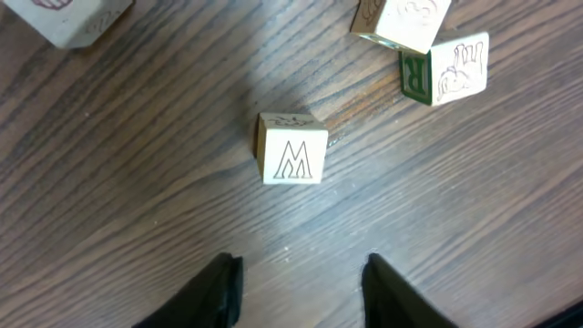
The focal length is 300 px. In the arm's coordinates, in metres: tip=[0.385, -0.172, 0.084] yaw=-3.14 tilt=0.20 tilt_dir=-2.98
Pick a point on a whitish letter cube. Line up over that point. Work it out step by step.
Whitish letter cube: pixel (292, 140)
Going straight down, the gripper lands at: (267, 183)
Error right in the image ≈ 0.013 m
Error up in the image ≈ 0.022 m
Image right, in the arm's axes = (cos(yaw), sin(yaw)) = (cos(-3.14), sin(-3.14)) = (-1.000, -0.002)
Image up, in the arm's axes = (-sin(yaw), cos(yaw)) = (0.002, -1.000)
Move = error right × image right + error up × image up = 0.013 × (-1.000, -0.002) + 0.022 × (0.002, -1.000) = (-0.013, -0.022) m
New position = tip + move = (0.385, -0.172) + (-0.013, -0.022) = (0.372, -0.194) m
Length of the move = √((-0.013)² + (-0.022)²) = 0.026 m
Lined up to begin with (within 0.02 m)? 0.026 ≥ 0.02, so no
